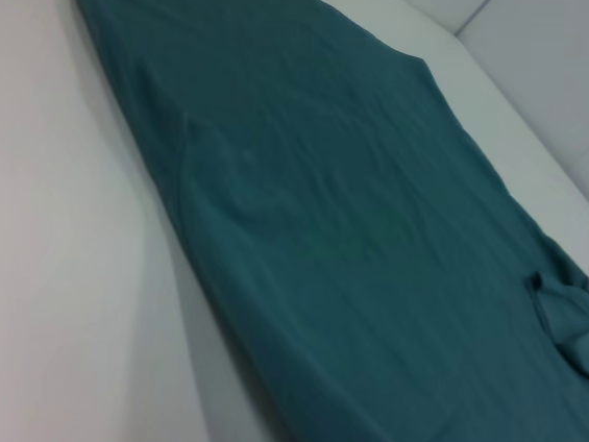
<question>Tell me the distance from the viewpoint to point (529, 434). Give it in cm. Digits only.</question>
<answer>39.2</answer>
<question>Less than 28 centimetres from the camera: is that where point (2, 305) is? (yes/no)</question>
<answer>Yes.</answer>
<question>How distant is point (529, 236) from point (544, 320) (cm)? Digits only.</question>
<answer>15.5</answer>
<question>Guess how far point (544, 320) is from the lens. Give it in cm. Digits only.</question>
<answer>52.5</answer>
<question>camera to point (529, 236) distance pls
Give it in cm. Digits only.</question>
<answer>66.0</answer>
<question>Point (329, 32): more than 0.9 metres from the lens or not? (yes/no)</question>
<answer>No.</answer>
